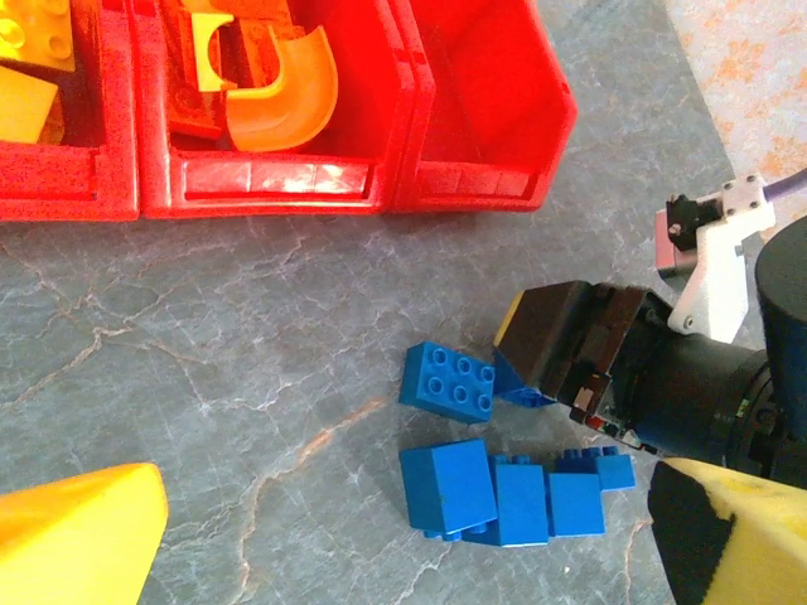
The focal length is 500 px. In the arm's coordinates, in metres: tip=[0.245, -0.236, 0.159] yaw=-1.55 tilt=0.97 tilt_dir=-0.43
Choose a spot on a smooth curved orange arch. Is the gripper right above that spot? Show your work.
Smooth curved orange arch: pixel (280, 92)
Going straight down, the gripper lands at: (224, 496)
Error right in the picture ≈ -0.004 m
Error up in the picture ≈ 0.187 m
Picture right, in the arm's axes = (cos(yaw), sin(yaw)) = (cos(-1.55), sin(-1.55)) = (0.021, -1.000)
Picture up, in the arm's axes = (-sin(yaw), cos(yaw)) = (1.000, 0.021)
Move = error right × picture right + error up × picture up = -0.004 × (0.021, -1.000) + 0.187 × (1.000, 0.021) = (0.187, 0.008) m
New position = tip + move = (0.245, -0.236) + (0.187, 0.008) = (0.432, -0.228) m
Distance to move = √(0.187² + 0.008²) = 0.187 m
Lined up (within 0.02 m)? 0.187 ≥ 0.02, so no
